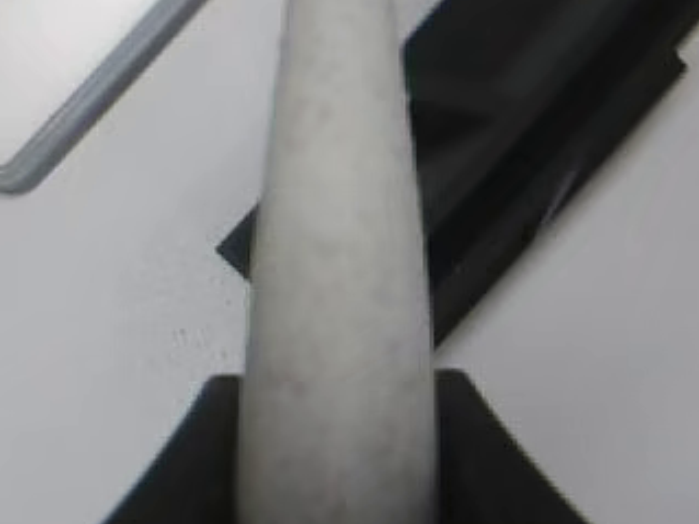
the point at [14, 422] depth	36 centimeters
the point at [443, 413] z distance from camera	11 centimeters
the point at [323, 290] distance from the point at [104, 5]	27 centimeters
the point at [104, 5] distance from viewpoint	35 centimeters
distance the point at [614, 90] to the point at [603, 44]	1 centimeter
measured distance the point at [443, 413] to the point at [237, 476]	2 centimeters
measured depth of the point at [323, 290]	10 centimeters
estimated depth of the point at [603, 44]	24 centimeters
